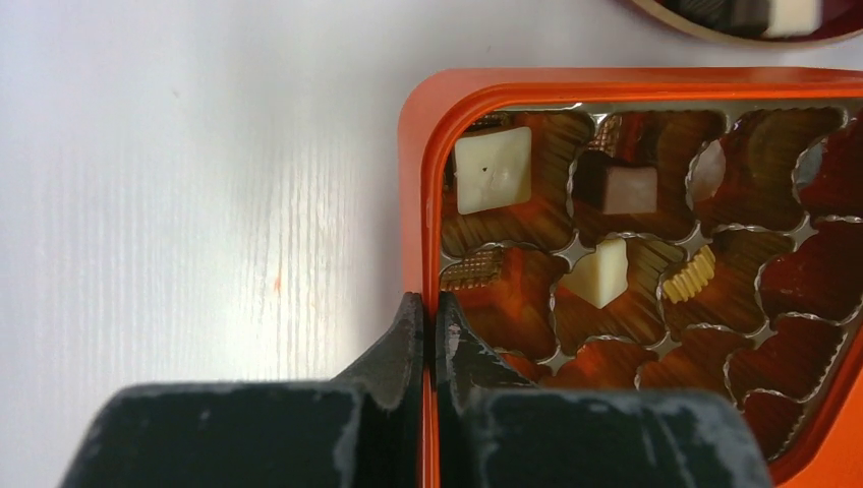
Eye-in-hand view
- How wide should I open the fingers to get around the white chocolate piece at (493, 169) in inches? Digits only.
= 1.1
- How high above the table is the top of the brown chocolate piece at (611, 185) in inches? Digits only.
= 3.2
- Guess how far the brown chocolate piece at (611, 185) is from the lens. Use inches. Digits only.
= 6.3
